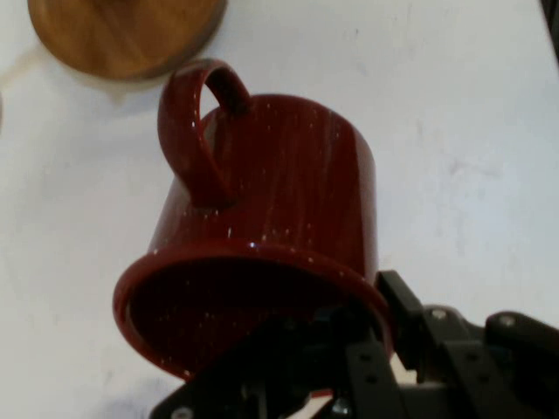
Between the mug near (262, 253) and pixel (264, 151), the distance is 4 centimeters.
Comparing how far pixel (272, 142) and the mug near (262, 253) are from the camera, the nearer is the mug near (262, 253).
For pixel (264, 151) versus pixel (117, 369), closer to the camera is pixel (264, 151).
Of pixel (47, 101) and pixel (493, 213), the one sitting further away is pixel (47, 101).
